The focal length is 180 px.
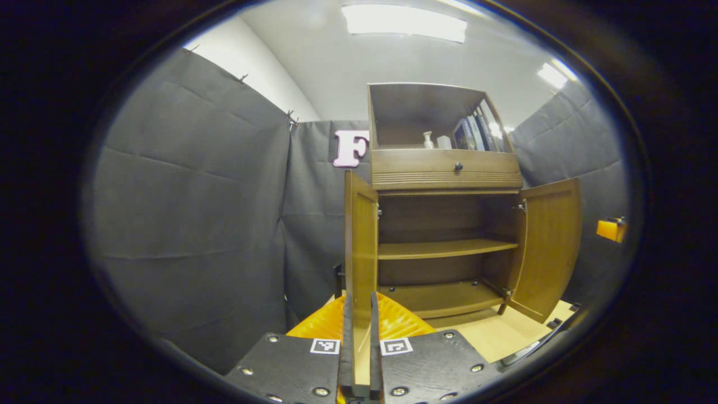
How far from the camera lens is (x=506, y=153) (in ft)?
1.713

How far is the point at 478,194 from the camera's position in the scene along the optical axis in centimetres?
55.7

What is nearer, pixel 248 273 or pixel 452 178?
pixel 452 178

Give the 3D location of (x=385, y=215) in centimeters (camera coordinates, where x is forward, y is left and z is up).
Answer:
(92.9, -14.0, -6.9)

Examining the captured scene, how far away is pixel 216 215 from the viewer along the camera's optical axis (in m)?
0.687

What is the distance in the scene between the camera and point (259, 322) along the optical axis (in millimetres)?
706

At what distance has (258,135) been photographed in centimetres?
103.5

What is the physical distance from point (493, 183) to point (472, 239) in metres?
0.409

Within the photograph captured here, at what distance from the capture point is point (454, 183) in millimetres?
558

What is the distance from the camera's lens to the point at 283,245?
3.664 ft

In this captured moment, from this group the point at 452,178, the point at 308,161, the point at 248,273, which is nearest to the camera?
the point at 452,178

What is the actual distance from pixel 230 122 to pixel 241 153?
0.826 ft

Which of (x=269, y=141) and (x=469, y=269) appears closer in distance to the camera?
(x=469, y=269)

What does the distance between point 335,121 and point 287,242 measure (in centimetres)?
125.5

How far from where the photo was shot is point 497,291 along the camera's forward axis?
21.93 inches

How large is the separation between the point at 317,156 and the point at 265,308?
51.11 inches

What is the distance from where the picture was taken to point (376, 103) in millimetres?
905

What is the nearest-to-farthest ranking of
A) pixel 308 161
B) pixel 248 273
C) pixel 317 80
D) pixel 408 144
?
1. pixel 248 273
2. pixel 408 144
3. pixel 308 161
4. pixel 317 80

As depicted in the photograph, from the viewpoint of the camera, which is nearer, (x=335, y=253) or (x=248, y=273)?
(x=248, y=273)

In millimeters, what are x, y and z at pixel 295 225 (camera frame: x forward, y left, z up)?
(1204, 444, -169)

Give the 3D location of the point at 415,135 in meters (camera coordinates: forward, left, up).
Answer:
(1.041, -0.368, 0.503)

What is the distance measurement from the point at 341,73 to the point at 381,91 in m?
2.042

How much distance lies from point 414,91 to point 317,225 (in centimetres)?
115.5
